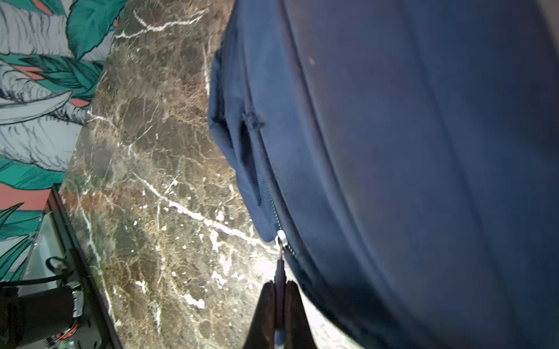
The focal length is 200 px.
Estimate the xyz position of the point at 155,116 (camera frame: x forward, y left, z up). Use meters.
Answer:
(0.297, 0.184, 0.091)

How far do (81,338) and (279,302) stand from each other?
1.372 feet

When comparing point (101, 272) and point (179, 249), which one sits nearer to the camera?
point (179, 249)

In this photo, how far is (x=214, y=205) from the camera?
0.216m

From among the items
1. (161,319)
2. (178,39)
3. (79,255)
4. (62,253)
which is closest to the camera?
(161,319)

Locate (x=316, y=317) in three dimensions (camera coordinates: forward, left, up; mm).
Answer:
(150, -31, -99)

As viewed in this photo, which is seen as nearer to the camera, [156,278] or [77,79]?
[156,278]

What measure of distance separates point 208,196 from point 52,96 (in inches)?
18.99

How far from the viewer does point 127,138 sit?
0.330 m

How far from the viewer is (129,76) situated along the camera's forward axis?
35.4 cm

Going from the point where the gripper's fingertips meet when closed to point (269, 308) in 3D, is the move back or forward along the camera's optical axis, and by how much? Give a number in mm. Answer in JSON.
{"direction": "back", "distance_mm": 20}

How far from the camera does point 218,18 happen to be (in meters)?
0.254

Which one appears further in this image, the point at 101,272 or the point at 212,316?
the point at 101,272

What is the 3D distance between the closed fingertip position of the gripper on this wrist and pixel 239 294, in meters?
0.111

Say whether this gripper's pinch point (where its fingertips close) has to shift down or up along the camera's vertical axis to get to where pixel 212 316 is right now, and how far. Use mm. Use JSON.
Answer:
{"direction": "down", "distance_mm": 79}

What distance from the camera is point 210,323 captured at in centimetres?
19.9

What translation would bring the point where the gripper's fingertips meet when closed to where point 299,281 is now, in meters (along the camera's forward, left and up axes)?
(0.031, -0.016, -0.010)

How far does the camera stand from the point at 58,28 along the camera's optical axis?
1.262 feet

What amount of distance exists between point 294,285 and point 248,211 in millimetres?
114

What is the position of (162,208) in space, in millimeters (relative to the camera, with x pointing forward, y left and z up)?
(261, 152, -35)

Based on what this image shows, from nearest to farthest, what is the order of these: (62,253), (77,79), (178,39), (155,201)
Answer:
(155,201) → (178,39) → (62,253) → (77,79)

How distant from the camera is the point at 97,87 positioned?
1.382ft

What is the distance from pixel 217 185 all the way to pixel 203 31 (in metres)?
0.203

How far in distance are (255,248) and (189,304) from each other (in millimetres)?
106

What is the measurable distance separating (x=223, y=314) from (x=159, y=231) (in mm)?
135

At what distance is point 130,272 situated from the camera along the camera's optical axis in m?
0.278

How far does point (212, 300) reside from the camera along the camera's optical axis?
0.202 metres
